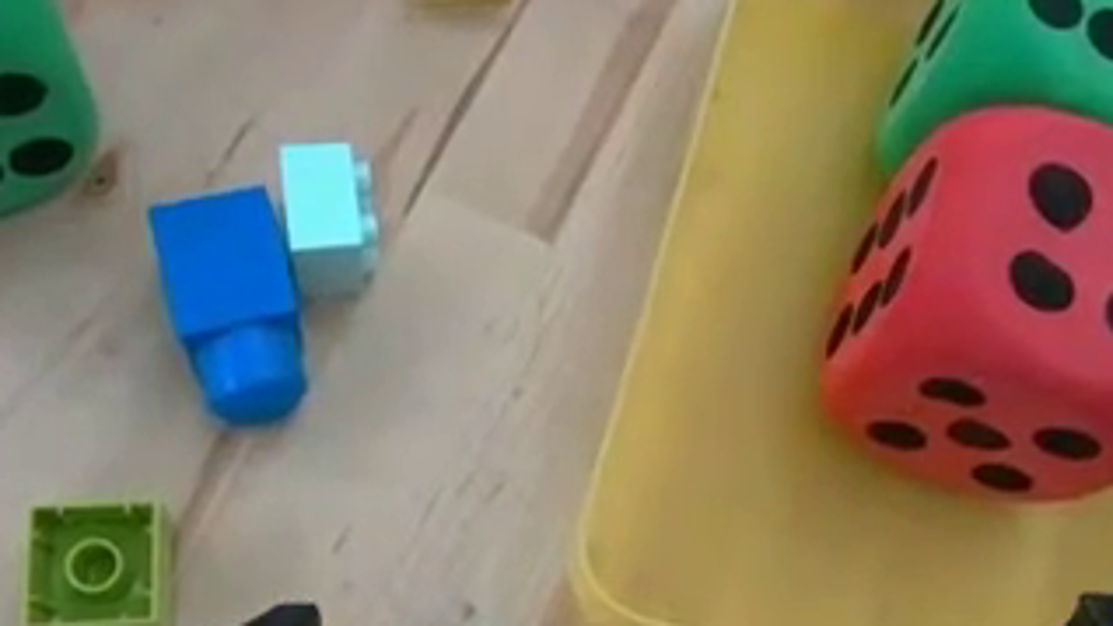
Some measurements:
**Counting pixel rows from the top of the image, which of the lime square brick located at <96, 575> or the blue brick located at <222, 246> has the higher row index?**
the lime square brick

**Would the centre of the photo get closer to the blue brick located at <222, 246> if the blue brick located at <222, 246> were nudged slightly rightward?**
yes

**If you index the photo as a matrix with rows counted from the top, does the lime square brick located at <96, 575> sit in an earlier row than the blue brick located at <222, 246>?**
no

